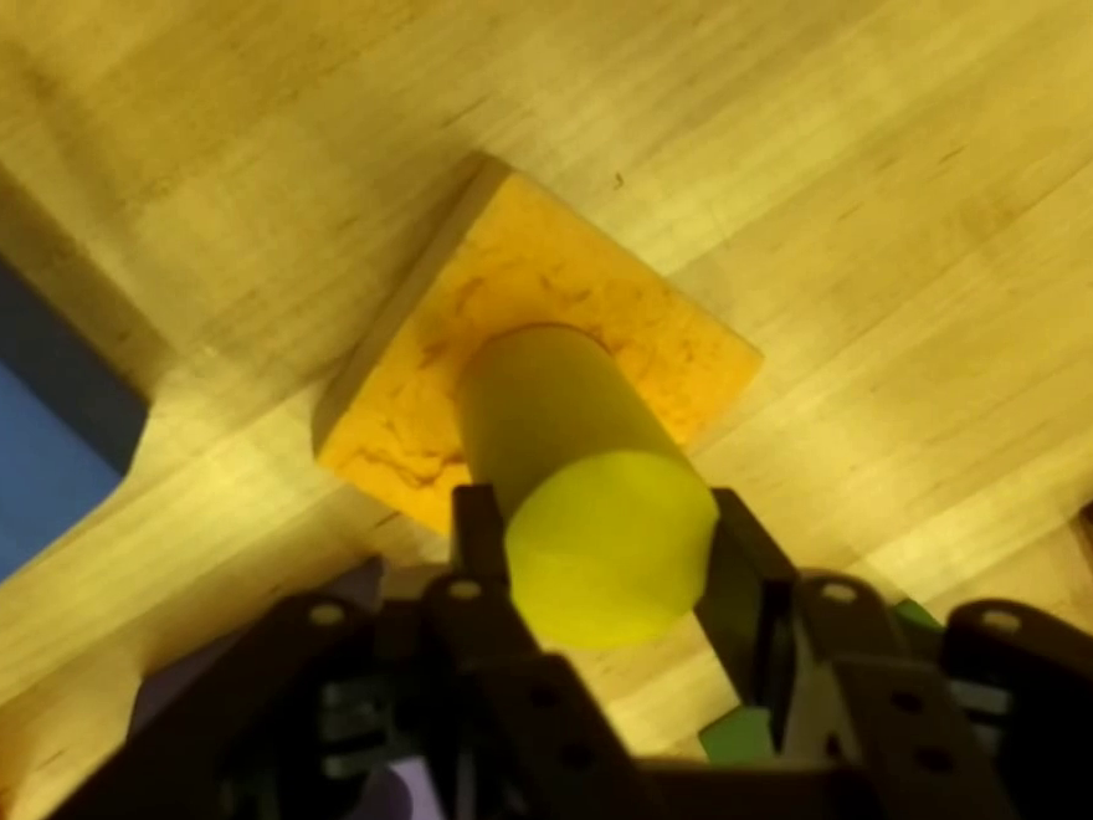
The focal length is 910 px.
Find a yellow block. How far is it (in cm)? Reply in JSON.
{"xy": [518, 268], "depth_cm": 18.4}
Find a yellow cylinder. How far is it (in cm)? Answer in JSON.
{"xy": [607, 501], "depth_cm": 15.3}
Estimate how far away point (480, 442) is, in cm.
17.7
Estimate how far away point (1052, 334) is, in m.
0.233
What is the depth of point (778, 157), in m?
0.205
